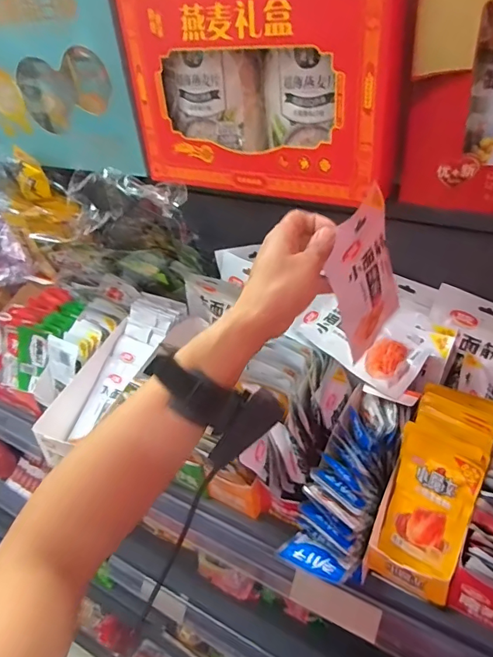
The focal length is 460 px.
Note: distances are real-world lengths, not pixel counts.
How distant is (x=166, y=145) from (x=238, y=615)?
0.940 metres

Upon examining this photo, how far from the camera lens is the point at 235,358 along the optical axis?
361 mm

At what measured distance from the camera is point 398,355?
0.580m

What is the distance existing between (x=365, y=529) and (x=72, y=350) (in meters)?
0.466

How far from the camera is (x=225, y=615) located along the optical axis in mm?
997

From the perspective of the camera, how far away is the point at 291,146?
562mm

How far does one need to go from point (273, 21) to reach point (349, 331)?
0.348m

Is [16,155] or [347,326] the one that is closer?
[347,326]

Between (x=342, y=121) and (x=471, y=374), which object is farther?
(x=471, y=374)

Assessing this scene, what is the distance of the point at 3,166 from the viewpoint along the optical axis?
35.23 inches

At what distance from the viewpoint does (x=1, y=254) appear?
923mm

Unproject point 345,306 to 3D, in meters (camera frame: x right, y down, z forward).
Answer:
(0.100, -0.022, 0.452)

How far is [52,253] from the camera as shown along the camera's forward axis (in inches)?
31.54

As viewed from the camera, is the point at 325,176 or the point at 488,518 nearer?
the point at 488,518

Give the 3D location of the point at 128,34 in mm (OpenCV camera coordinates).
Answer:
(-153, -385, 600)

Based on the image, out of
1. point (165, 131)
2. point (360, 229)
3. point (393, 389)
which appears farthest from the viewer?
point (165, 131)

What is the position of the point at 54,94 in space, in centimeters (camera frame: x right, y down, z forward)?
(-31.0, -37.9, 75.4)

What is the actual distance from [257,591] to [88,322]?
0.562 meters

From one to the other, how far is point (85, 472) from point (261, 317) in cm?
16.9

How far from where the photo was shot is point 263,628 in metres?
0.967

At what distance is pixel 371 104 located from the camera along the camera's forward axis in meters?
0.481

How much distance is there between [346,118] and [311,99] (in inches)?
2.27

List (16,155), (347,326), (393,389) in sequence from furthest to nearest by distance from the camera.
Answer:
(16,155)
(393,389)
(347,326)
